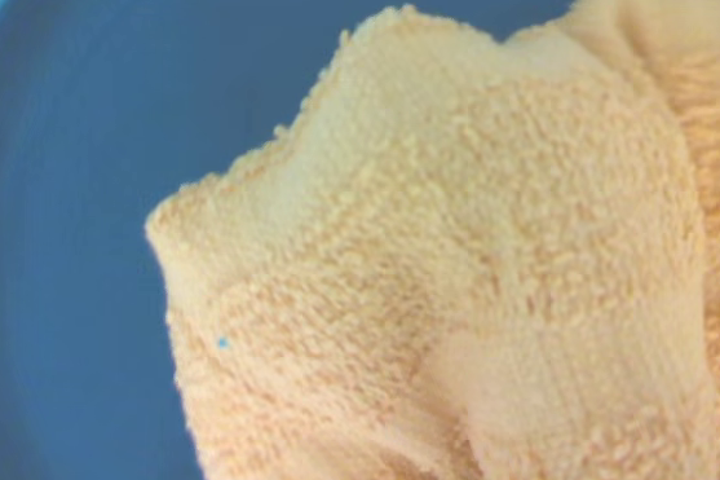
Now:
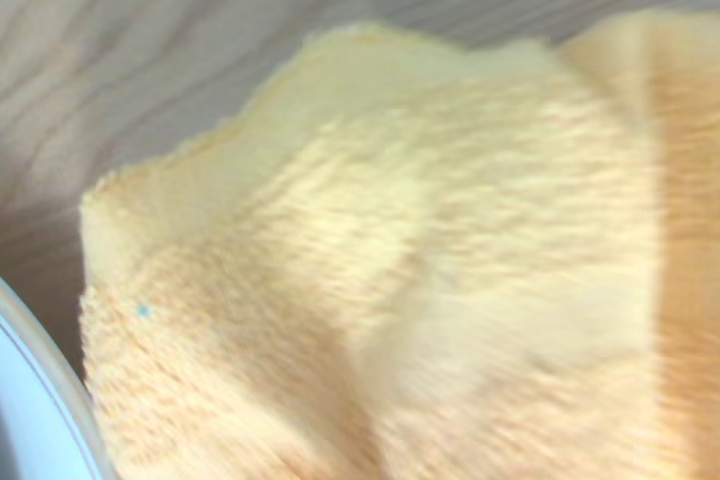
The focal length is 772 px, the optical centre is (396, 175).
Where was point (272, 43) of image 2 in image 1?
out of view
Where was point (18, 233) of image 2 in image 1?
out of view
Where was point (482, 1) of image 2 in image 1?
out of view
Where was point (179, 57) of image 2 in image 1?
out of view
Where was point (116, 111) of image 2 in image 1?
out of view
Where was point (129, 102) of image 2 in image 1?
out of view
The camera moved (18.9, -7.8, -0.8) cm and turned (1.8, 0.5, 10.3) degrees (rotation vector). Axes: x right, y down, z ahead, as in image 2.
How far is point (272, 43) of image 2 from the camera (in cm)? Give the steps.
Same point in image 1: out of view, so can't triangulate
Depth: about 18.3 cm
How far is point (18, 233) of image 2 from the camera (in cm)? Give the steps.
Same point in image 1: out of view, so can't triangulate
Depth: about 18.7 cm
